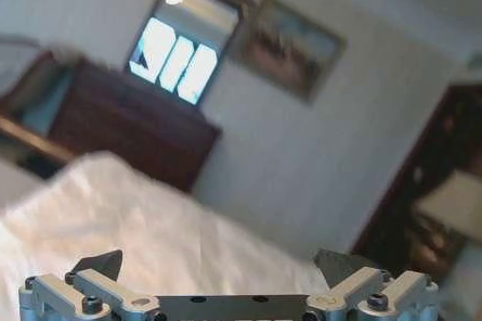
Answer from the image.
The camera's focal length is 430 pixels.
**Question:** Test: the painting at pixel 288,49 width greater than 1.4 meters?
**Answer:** No.

